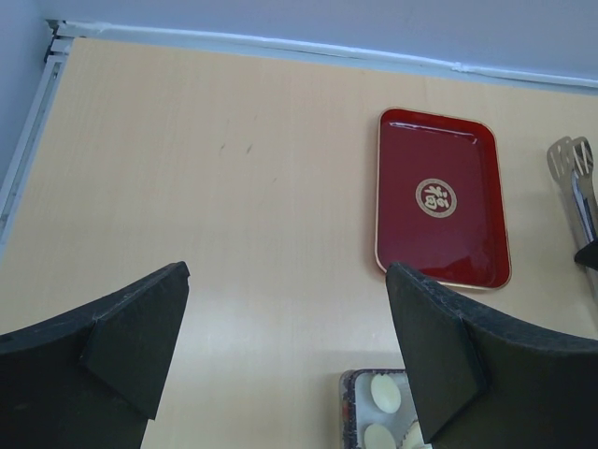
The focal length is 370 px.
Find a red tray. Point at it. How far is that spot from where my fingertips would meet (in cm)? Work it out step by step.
Where the fingertips would meet: pixel (287, 269), depth ≈ 14.9 cm
Red tray: pixel (441, 215), depth ≈ 46.3 cm
Ahead = object depth - fingertip depth = 46.3 - 14.9 = 31.4 cm
Right of the fingertips ≈ 18.3 cm
Down from the fingertips ≈ -3.4 cm
Straight-line distance = √(ahead² + right² + down²) = √(31.4² + 18.3² + (-3.4)²) = 36.5 cm
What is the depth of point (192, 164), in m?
0.443
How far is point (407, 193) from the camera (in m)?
0.468
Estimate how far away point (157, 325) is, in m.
0.119
